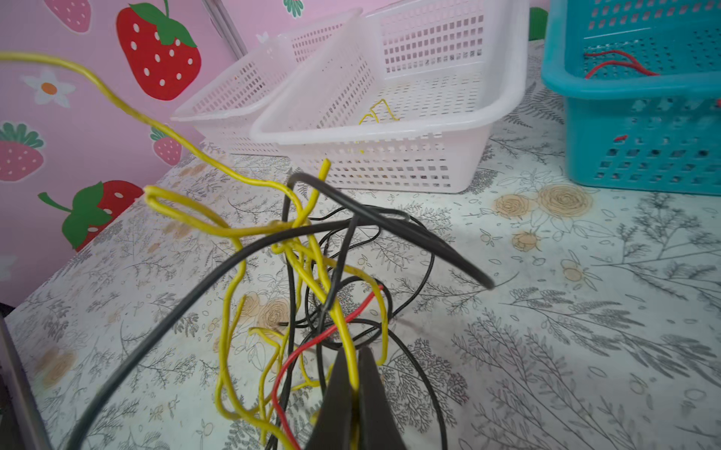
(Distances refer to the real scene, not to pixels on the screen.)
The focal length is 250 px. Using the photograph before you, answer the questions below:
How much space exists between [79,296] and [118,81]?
0.426 meters

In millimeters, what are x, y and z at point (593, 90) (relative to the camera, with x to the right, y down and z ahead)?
(137, -69, 145)

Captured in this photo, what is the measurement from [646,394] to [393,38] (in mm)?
502

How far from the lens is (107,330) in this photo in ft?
1.036

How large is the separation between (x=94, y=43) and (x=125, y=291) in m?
0.491

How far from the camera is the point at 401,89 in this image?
1.458ft

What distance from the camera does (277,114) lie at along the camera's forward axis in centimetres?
30.5

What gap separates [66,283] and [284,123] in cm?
46.2

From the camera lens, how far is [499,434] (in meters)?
0.148

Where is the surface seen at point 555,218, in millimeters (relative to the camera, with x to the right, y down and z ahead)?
(172, -1, 217)

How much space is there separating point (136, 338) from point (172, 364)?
3.11 inches

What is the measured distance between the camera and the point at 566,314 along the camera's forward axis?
0.173m

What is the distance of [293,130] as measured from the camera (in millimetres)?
324

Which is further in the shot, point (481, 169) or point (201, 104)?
point (201, 104)

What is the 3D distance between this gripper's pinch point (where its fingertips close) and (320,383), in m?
0.123

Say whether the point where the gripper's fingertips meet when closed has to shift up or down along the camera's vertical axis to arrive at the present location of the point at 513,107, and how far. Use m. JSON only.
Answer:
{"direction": "up", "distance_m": 0.118}

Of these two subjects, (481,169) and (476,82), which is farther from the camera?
(476,82)

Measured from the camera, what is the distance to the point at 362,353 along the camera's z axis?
87mm

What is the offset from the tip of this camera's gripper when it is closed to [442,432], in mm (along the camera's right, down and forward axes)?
(54, 73, 62)

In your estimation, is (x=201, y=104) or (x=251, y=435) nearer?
(x=251, y=435)

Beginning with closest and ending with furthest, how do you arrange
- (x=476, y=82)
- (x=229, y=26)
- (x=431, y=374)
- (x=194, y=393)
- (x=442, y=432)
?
1. (x=442, y=432)
2. (x=431, y=374)
3. (x=194, y=393)
4. (x=476, y=82)
5. (x=229, y=26)

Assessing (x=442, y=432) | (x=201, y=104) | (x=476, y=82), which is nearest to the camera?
(x=442, y=432)

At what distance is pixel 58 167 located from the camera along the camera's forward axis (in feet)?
1.593

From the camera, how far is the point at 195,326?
27.3cm

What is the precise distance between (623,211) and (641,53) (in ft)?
0.812

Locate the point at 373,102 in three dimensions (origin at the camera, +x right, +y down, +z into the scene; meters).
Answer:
(0.030, -0.194, 0.449)

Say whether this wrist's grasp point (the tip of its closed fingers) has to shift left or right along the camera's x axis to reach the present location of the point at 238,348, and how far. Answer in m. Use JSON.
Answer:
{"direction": "left", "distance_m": 0.111}
